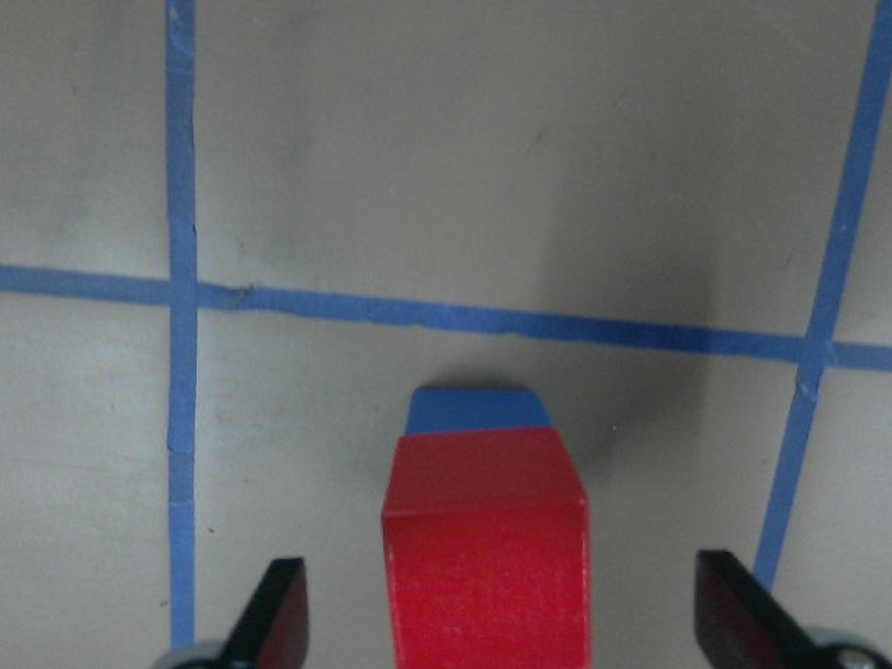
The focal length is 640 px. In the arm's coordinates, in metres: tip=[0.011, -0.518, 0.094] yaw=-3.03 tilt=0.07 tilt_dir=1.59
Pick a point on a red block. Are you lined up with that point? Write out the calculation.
Red block: at (484, 514)
Where the gripper would land: (497, 572)
Gap right in the image ≈ -0.004 m
Gap up in the image ≈ 0.017 m
Image right, in the arm's axes = (cos(yaw), sin(yaw)) = (cos(-3.03), sin(-3.03)) = (-0.994, -0.111)
Image up, in the arm's axes = (-sin(yaw), cos(yaw)) = (0.111, -0.994)
Move = gap right · image right + gap up · image up = -0.004 · (-0.994, -0.111) + 0.017 · (0.111, -0.994) = (0.006, -0.016) m
Target = tip + move = (0.011, -0.518) + (0.006, -0.016) = (0.017, -0.534) m
Distance to move = √(0.006² + (-0.016)²) = 0.017 m
Lined up (within 0.02 m)? 0.017 < 0.02, so yes
